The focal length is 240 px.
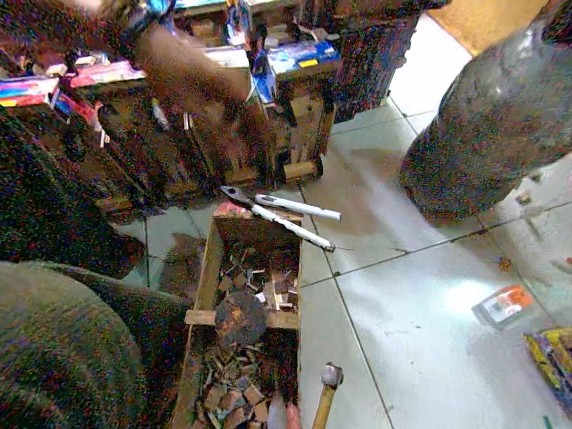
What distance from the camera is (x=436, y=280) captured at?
52.7 cm

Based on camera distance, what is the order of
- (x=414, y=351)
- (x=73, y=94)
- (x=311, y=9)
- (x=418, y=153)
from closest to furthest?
(x=73, y=94)
(x=311, y=9)
(x=414, y=351)
(x=418, y=153)

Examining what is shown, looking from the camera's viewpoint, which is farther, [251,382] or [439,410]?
[439,410]

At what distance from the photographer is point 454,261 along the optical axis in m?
0.54

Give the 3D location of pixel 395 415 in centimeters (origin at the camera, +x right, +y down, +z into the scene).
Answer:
(19.4, 35.7, 43.1)

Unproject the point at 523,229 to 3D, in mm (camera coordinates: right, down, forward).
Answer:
(559, 35, 573)

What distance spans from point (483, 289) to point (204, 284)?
572 mm

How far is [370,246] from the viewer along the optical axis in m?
0.56

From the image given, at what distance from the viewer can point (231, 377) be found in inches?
14.59

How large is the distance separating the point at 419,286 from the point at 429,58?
0.78 metres

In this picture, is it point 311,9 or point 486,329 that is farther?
point 486,329

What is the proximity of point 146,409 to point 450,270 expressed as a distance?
0.60 metres

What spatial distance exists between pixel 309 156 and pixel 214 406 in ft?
1.56

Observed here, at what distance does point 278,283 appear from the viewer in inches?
18.39

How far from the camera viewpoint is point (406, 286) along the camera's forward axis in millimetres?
527

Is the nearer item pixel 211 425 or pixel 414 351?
pixel 211 425

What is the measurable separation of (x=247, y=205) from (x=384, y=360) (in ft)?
1.31

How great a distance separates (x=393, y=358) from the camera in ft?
1.55

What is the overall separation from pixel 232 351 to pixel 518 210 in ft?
2.35

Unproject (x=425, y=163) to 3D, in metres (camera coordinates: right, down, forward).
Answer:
(0.318, -0.117, 0.553)

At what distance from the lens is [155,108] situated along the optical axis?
0.37 metres

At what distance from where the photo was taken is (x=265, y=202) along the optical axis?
41.5 centimetres

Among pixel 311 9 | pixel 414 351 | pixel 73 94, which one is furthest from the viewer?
pixel 414 351
